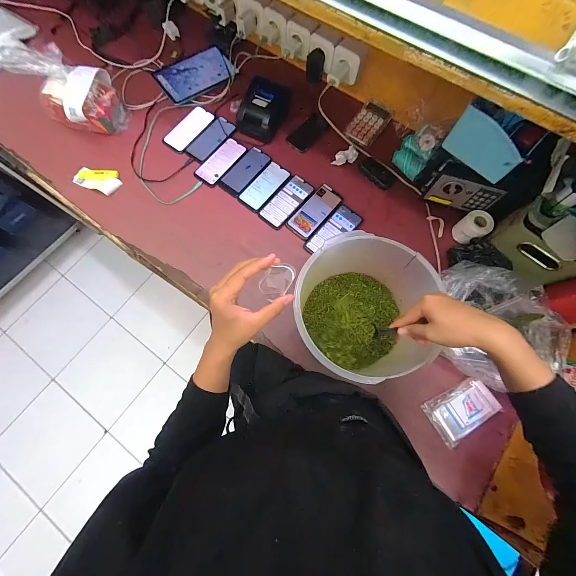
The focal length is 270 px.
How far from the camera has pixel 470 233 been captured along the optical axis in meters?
0.683

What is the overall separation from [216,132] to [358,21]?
0.584 metres

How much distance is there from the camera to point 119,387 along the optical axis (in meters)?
1.436

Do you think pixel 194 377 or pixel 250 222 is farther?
pixel 250 222

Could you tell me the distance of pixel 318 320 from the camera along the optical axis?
1.928ft

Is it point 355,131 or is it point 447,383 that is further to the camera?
point 355,131

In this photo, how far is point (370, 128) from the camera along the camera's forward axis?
0.800 m

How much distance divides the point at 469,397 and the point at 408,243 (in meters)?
0.394

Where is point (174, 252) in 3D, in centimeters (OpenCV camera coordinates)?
(-30.8, -9.5, 72.5)

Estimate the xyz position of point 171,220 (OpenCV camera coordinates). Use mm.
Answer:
(-321, -186, 737)

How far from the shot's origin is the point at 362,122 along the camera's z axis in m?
0.807

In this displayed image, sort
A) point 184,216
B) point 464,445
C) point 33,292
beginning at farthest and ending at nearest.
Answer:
1. point 33,292
2. point 184,216
3. point 464,445

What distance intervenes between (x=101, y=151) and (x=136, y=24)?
527 mm

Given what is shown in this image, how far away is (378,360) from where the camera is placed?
1.886ft

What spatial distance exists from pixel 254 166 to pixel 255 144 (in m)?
0.079

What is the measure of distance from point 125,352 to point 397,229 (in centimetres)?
150.4

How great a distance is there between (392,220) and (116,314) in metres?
1.523

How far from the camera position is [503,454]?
0.582 m

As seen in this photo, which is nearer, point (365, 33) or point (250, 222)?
point (365, 33)

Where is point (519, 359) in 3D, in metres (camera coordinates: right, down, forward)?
(0.262, 0.080, 0.303)

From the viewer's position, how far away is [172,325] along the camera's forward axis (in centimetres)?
150.4

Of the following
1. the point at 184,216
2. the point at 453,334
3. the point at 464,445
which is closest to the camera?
the point at 453,334

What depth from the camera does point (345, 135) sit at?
795mm
